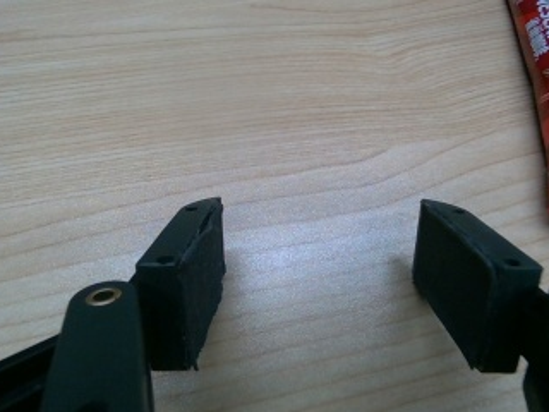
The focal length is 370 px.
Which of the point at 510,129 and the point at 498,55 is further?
the point at 498,55

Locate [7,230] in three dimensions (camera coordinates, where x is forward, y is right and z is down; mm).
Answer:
(118, -83, 8)

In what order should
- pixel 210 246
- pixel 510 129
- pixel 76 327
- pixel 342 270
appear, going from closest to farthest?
pixel 76 327, pixel 210 246, pixel 342 270, pixel 510 129

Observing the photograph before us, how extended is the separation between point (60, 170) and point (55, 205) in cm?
1.4

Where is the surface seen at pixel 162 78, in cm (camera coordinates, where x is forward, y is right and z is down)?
(15.0, -4.5, -5.1)

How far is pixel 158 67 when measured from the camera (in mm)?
153

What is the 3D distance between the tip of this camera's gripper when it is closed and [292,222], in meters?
0.009

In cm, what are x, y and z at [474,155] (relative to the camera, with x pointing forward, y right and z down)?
(12.9, 7.1, -1.8)

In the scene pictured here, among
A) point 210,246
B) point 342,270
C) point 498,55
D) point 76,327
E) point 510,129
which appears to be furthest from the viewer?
point 498,55

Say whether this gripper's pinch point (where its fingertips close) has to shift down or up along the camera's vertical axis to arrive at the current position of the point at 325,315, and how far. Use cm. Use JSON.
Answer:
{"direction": "down", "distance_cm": 2.3}

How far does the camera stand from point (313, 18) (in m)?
0.169

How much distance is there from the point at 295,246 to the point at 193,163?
46mm

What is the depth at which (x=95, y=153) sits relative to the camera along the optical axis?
0.433 ft

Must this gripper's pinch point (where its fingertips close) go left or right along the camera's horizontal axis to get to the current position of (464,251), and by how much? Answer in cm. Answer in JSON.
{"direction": "right", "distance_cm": 2.3}

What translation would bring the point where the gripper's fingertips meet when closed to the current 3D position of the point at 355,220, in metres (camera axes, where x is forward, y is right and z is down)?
(0.004, 0.013, -0.003)

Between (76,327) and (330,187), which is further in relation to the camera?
(330,187)

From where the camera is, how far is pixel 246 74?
0.495 feet

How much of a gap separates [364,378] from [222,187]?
0.233 ft

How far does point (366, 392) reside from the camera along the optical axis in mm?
93

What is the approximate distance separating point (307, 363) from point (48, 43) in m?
0.167

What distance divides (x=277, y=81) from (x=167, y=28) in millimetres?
60

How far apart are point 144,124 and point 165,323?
91 millimetres

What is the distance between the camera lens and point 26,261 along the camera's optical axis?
0.368 ft

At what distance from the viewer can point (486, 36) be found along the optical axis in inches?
6.34

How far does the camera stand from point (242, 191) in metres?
0.123

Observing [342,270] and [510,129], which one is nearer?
[342,270]

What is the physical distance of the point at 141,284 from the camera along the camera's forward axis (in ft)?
0.223
